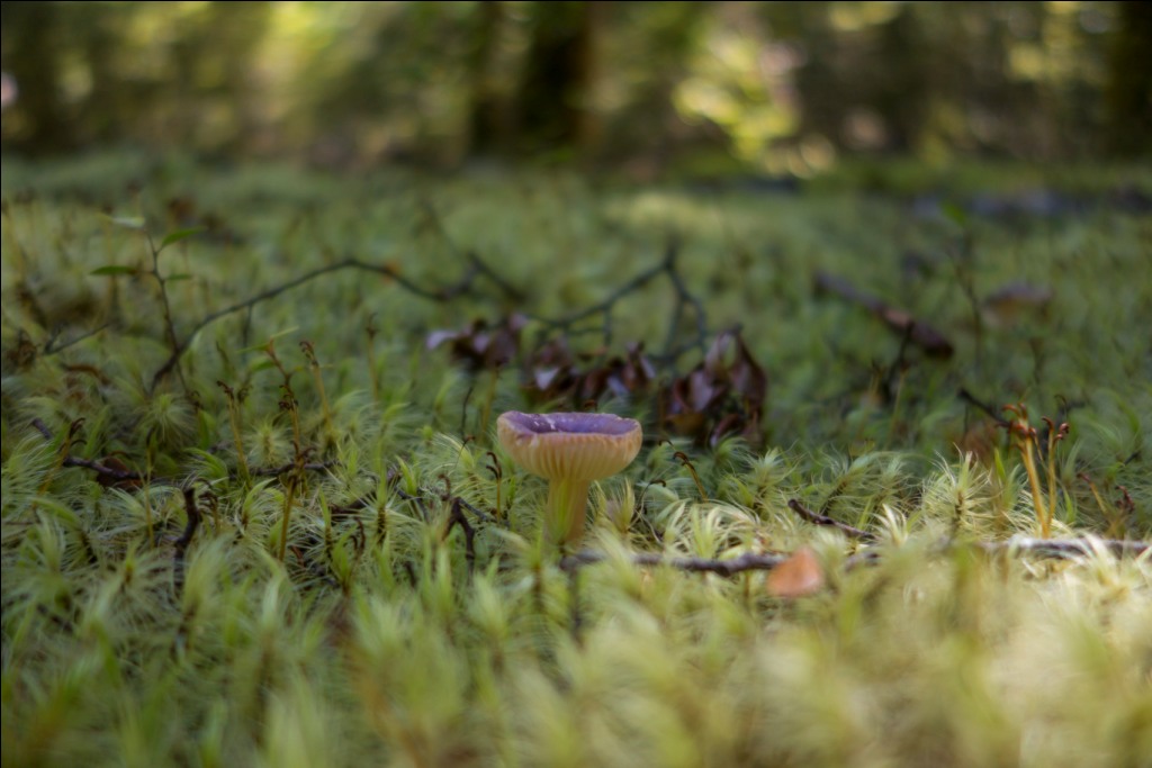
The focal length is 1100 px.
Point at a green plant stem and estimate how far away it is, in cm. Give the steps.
Location: (1037, 489)
Endpoints: (1024, 437), (1047, 538)
Size in pixels = √((1047 − 1024)² + (538 − 437)²) = 104 px
Physical size ≈ 3.1 cm
Distance = focal length × physical size / size in pixels = 1100 × 3.1 / 104 = 32.8 cm
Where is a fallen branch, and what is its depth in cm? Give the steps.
Location: (869, 556)
Endpoints: (560, 565), (1150, 545)
Size in pixels = √((1150 − 560)² + (565 − 545)²) = 590 px
Physical size ≈ 16.6 cm
Distance = focal length × physical size / size in pixels = 1100 × 16.6 / 590 = 30.9 cm
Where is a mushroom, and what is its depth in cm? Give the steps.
Location: (569, 459)
Endpoints: (543, 534), (611, 414)
Size in pixels = √((611 − 543)² + (534 − 414)²) = 138 px
Physical size ≈ 4.0 cm
Distance = focal length × physical size / size in pixels = 1100 × 4.0 / 138 = 31.9 cm
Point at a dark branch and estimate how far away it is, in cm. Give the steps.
Location: (827, 521)
Endpoints: (788, 505), (872, 539)
Size in pixels = √((872 − 788)² + (539 − 505)²) = 91 px
Physical size ≈ 2.8 cm
Distance = focal length × physical size / size in pixels = 1100 × 2.8 / 91 = 33.8 cm
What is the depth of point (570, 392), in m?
0.432
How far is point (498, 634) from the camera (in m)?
0.289
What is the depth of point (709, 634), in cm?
28.6
